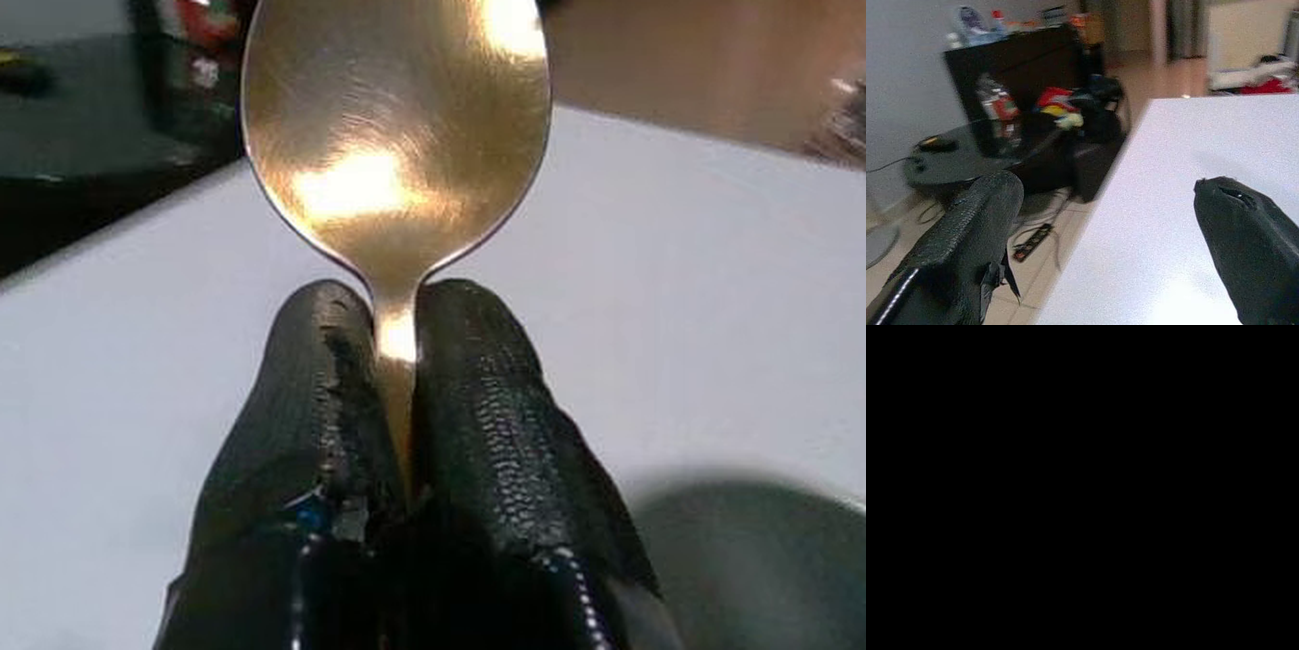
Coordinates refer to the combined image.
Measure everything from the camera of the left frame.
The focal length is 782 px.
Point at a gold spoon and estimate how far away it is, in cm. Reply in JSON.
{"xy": [395, 72], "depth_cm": 11.2}
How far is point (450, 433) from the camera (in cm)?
6.8
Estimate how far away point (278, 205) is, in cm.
11.2
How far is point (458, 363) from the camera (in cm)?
7.7
